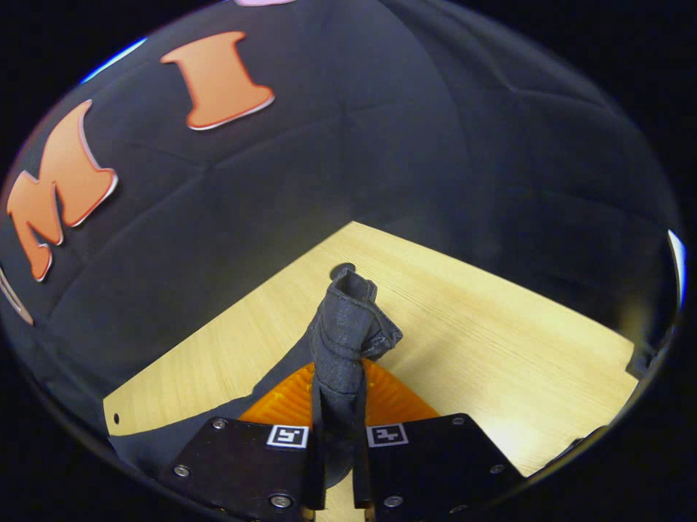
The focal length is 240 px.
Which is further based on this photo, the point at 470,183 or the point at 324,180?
the point at 470,183

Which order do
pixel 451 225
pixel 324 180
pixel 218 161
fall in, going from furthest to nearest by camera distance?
pixel 451 225 > pixel 324 180 > pixel 218 161

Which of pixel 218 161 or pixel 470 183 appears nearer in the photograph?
pixel 218 161

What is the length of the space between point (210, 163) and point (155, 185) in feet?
0.365

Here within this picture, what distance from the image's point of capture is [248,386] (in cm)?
29.1

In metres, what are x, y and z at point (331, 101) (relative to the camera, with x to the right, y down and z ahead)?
(-0.028, -0.379, 0.374)

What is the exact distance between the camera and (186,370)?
13.77 inches

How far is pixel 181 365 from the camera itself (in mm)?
364

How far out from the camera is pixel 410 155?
1.701ft

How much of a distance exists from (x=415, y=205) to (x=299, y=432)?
63.5 centimetres

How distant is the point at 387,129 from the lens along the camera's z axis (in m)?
0.466

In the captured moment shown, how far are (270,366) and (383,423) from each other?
30.2 cm

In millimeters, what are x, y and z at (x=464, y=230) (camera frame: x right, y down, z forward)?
(368, -112, 669)

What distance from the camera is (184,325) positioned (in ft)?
1.410

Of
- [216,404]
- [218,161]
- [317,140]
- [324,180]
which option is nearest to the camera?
[216,404]

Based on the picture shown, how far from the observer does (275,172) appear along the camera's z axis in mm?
404

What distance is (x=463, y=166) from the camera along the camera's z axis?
0.538m

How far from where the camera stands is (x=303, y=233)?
1.696ft

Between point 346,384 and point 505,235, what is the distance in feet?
2.545

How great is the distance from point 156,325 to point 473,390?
620mm

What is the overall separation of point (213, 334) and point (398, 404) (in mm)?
472

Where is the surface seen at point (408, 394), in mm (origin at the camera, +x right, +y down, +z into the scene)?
(31, 75, 95)

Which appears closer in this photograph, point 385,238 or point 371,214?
point 385,238
